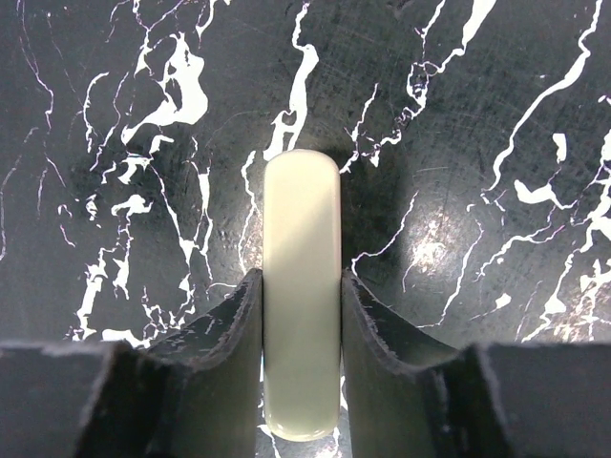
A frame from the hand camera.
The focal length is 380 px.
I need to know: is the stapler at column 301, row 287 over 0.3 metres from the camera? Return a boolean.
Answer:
false
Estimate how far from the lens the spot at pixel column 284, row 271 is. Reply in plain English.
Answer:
Close to 0.129 metres.
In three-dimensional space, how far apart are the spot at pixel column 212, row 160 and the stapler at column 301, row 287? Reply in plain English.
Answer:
Looks like 0.083 metres.
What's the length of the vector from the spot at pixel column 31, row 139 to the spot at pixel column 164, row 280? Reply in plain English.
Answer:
Estimated: 0.101 metres.
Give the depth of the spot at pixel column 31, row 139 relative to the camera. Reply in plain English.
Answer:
I'd say 0.193 metres.
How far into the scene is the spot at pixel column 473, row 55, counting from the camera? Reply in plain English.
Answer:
The depth is 0.148 metres.
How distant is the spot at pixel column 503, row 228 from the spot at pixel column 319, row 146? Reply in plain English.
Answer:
About 0.087 metres apart.
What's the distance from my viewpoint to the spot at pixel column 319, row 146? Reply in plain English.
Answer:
Its depth is about 0.166 metres.
